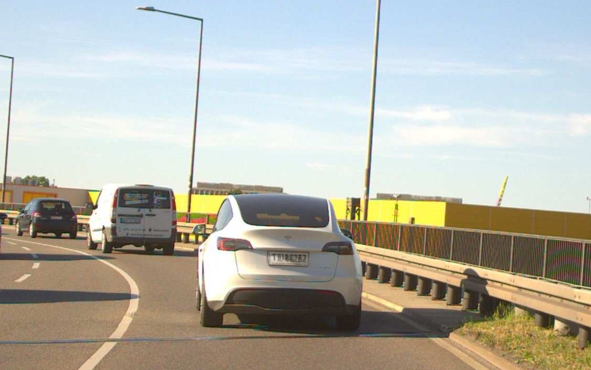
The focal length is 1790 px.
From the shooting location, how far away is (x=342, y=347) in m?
19.2

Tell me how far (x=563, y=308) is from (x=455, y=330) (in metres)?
4.64

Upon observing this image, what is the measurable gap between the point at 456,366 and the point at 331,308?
10.6 ft

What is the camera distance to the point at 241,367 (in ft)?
54.3

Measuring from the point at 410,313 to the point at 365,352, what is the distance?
6753mm

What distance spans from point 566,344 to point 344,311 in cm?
378

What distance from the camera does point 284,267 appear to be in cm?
2026

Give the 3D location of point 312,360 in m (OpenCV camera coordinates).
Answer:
(0.16, 1.68, 17.28)

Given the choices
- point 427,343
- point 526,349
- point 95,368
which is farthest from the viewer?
point 427,343

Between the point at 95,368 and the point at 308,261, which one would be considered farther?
the point at 308,261

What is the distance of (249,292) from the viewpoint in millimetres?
20102

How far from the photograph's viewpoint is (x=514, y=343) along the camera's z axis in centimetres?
1781

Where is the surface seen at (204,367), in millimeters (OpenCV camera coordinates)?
(-836, 1667, 16502)

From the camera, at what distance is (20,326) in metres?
20.6

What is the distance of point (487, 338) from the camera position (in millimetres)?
19630

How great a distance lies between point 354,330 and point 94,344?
389cm

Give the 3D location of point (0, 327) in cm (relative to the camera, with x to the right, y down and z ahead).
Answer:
(-337, 161, 2051)

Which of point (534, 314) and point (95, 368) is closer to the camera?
point (95, 368)

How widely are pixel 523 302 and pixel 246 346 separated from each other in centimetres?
323

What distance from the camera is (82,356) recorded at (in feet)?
56.7

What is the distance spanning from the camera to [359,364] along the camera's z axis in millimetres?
17158

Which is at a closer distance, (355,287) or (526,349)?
(526,349)

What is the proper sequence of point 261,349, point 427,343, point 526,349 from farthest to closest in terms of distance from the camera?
point 427,343
point 261,349
point 526,349
